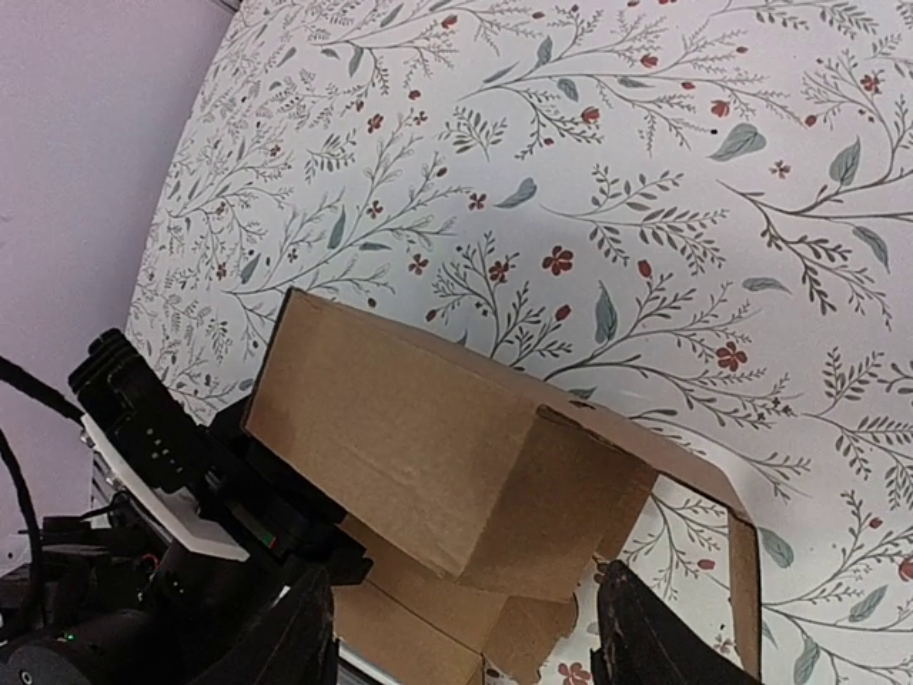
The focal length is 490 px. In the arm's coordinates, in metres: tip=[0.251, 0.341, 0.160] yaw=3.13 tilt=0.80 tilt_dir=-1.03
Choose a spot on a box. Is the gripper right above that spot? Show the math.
Box: pixel (487, 471)
Spot straight below the gripper: (553, 539)
Gap right in the image ≈ -0.010 m
Gap up in the image ≈ 0.024 m
Image right, in the arm's axes = (cos(yaw), sin(yaw)) = (cos(3.13), sin(3.13)) = (-1.000, 0.012)
Image up, in the arm's axes = (-sin(yaw), cos(yaw)) = (-0.012, -1.000)
Move = gap right * image right + gap up * image up = -0.010 * (-1.000, 0.012) + 0.024 * (-0.012, -1.000) = (0.010, -0.024) m
Target = tip + move = (0.251, 0.341) + (0.010, -0.024) = (0.261, 0.317) m
Length of the move = sqrt(0.010^2 + (-0.024)^2) = 0.026 m
Lined up (within 0.02 m)? 0.026 >= 0.02, so no
